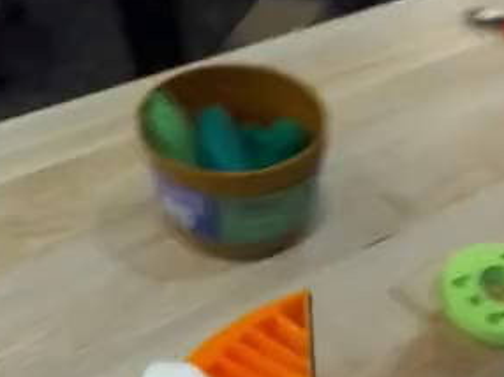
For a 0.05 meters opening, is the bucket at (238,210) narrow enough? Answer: no
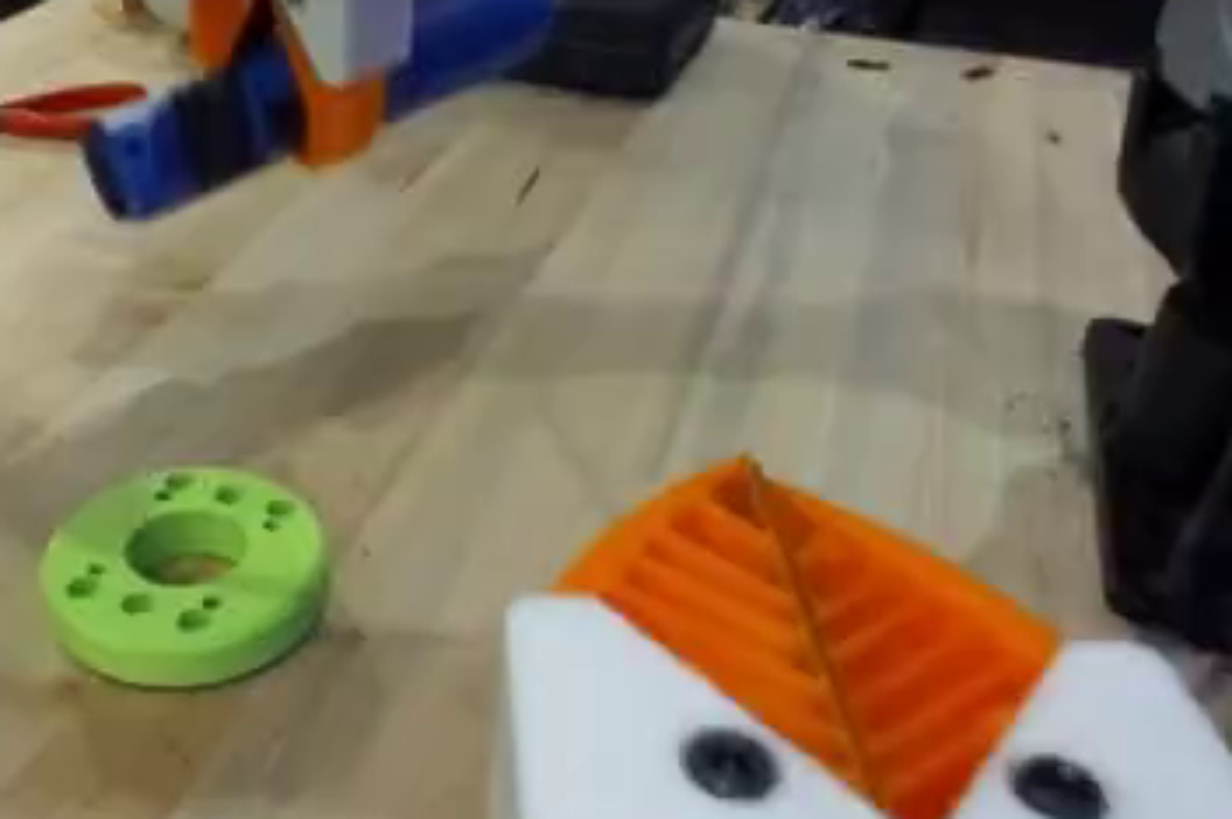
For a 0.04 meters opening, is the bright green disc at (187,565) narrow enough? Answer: no
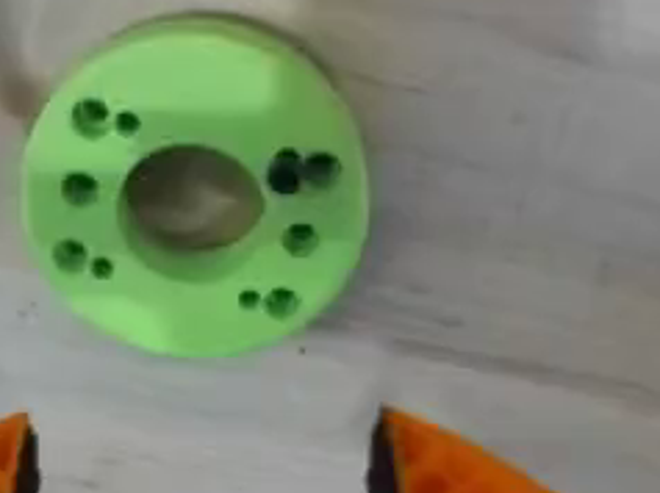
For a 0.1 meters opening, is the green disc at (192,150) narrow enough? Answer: yes
